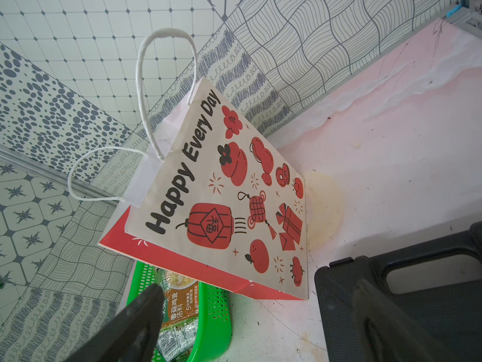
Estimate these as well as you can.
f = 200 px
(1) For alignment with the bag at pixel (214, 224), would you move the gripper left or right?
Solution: Left, I think.
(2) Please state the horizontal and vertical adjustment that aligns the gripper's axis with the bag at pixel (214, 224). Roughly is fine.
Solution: You'd move 45mm left and 52mm down.
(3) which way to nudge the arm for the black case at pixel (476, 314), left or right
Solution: I'd say right.
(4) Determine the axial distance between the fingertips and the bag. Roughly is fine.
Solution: The bag is 112mm ahead.
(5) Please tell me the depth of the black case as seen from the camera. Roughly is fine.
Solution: It's roughly 156mm from the lens.
